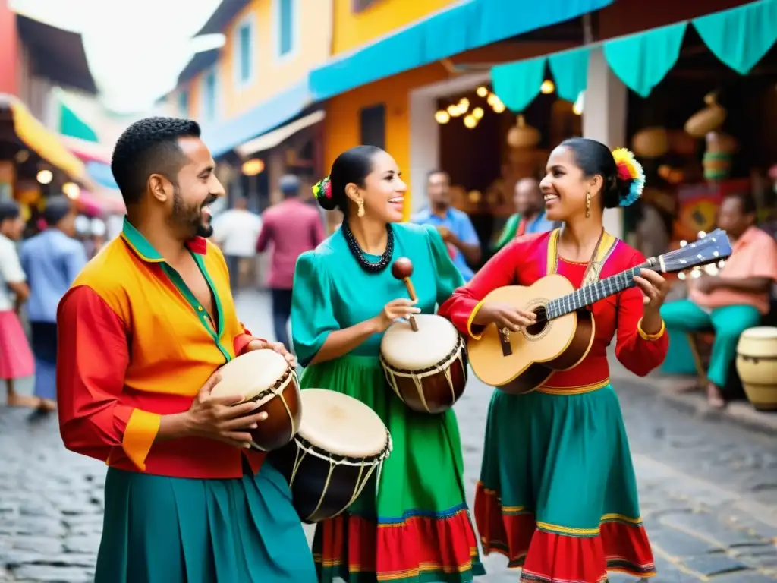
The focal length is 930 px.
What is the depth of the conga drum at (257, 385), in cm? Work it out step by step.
Opposite edges: (230, 360), (293, 438)
Physical size ≈ 27.1 cm
Apparent size = √((293 − 230)² + (438 − 360)²) = 100 px
Distance from the camera = focal length × physical size ÷ apparent size = 930 × 27.1 ÷ 100 = 252.0 cm
